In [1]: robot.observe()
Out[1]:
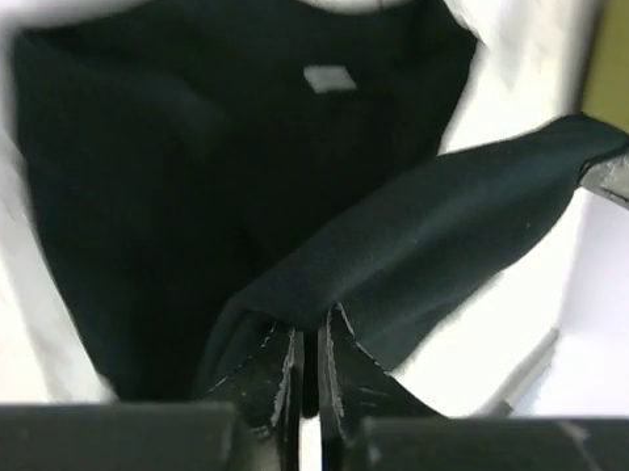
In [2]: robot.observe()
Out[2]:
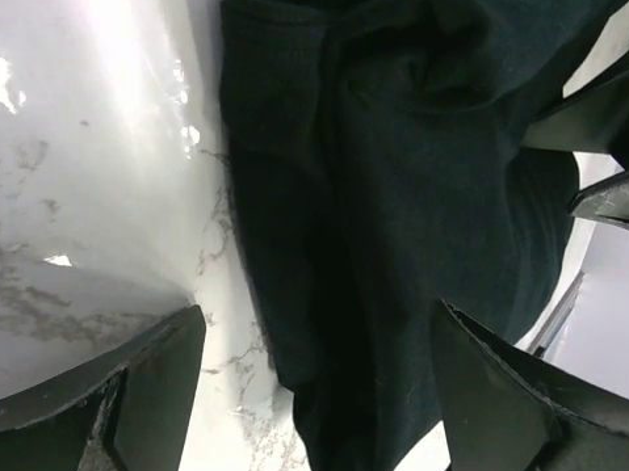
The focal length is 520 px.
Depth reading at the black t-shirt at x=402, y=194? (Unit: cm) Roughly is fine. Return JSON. {"value_cm": 15}
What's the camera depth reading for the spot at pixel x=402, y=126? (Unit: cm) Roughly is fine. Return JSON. {"value_cm": 15}
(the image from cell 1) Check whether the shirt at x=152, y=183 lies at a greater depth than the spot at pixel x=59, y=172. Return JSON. {"value": true}
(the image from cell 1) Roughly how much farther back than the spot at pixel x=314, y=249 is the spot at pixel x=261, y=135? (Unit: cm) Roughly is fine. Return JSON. {"value_cm": 9}
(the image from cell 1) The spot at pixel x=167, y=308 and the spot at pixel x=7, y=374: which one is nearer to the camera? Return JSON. {"value": "spot at pixel x=7, y=374"}
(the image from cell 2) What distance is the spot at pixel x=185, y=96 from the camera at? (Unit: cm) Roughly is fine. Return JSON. {"value_cm": 12}
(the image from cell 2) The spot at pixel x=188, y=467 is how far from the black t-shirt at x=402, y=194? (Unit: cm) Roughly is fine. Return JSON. {"value_cm": 12}
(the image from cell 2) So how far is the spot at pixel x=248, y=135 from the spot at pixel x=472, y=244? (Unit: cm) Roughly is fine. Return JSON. {"value_cm": 9}
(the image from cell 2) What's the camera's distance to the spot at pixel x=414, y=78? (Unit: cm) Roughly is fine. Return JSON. {"value_cm": 13}
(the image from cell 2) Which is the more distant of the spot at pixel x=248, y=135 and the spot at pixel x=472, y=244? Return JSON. {"value": "spot at pixel x=472, y=244"}
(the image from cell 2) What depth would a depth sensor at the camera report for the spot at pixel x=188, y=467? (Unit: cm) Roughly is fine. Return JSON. {"value_cm": 18}
